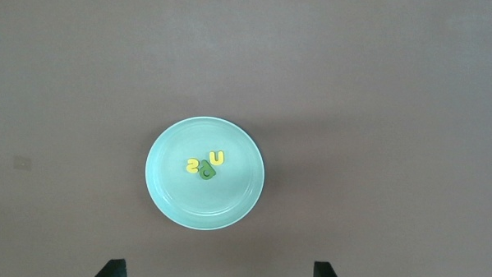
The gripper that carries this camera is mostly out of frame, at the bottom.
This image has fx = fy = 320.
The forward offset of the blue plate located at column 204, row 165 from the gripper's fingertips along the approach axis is 38.9cm.
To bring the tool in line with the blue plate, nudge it left.
